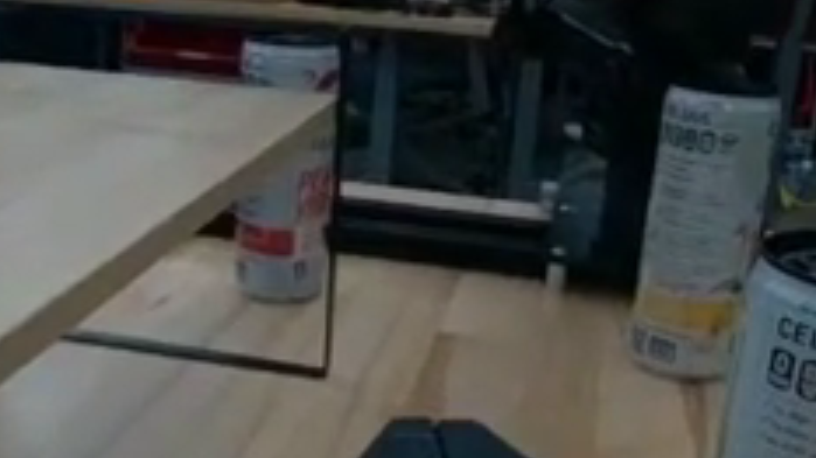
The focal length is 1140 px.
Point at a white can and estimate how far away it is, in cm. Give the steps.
Pixel: (719, 127)
Edge pixels: (680, 377), (724, 97)
Span in the image = √((724 − 680)² + (377 − 97)²) = 283 px
Physical span ≈ 15.2 cm
Distance = focal length × physical span ÷ span in the image = 1140 × 15.2 ÷ 283 = 61.2 cm
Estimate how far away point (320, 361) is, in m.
0.609
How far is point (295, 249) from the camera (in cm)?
67.4
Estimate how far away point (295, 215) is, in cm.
66.6
